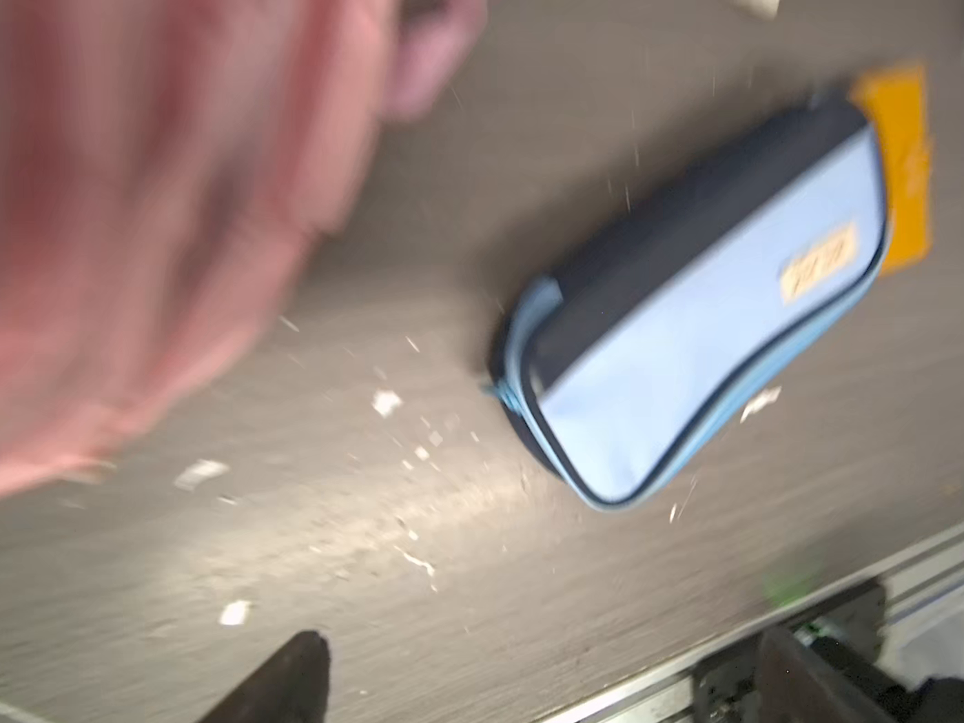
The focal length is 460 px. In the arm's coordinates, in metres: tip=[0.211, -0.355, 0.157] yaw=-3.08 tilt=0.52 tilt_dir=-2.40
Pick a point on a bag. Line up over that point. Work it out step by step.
Bag: at (641, 340)
Spot straight below the gripper: (409, 470)
Gap right in the image ≈ 0.096 m
Gap up in the image ≈ 0.057 m
Image right, in the arm's axes = (cos(yaw), sin(yaw)) = (cos(-3.08), sin(-3.08)) = (-0.998, -0.062)
Image up, in the arm's axes = (-sin(yaw), cos(yaw)) = (0.062, -0.998)
Move = gap right × image right + gap up × image up = 0.096 × (-0.998, -0.062) + 0.057 × (0.062, -0.998) = (-0.092, -0.063) m
Target = tip + move = (0.211, -0.355) + (-0.092, -0.063) = (0.119, -0.418) m
Distance to move = √((-0.092)² + (-0.063)²) = 0.112 m
Lined up already (within 0.02 m)? 0.112 ≥ 0.02, so no
